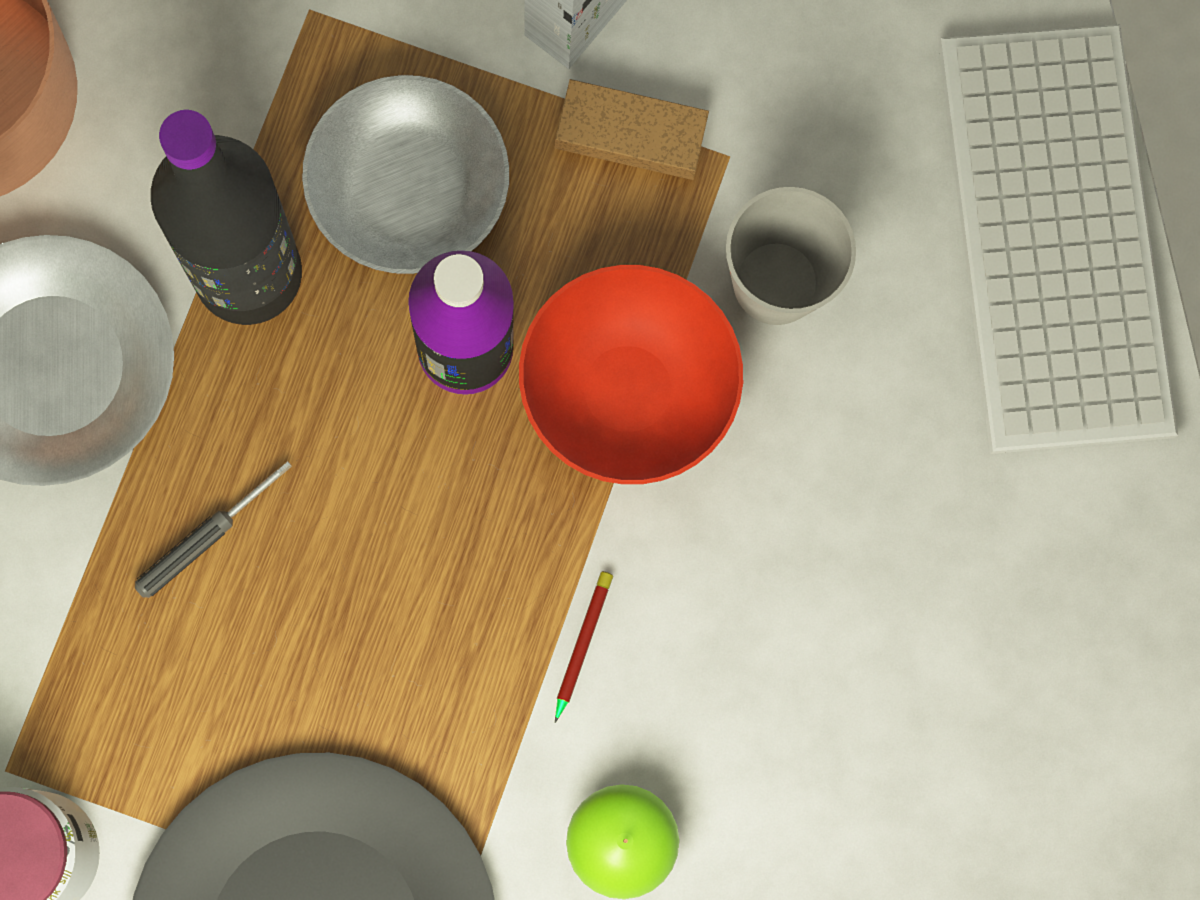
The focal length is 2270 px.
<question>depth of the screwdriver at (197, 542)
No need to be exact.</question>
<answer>1.5 m</answer>
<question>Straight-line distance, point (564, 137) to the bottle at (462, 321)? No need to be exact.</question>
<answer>0.2 m</answer>
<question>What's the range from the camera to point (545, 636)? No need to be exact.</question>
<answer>1.5 m</answer>
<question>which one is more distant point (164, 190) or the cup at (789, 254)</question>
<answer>the cup at (789, 254)</answer>
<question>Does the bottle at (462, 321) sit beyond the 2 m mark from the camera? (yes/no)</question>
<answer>no</answer>
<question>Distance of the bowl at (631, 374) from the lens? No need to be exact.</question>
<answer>1.6 m</answer>
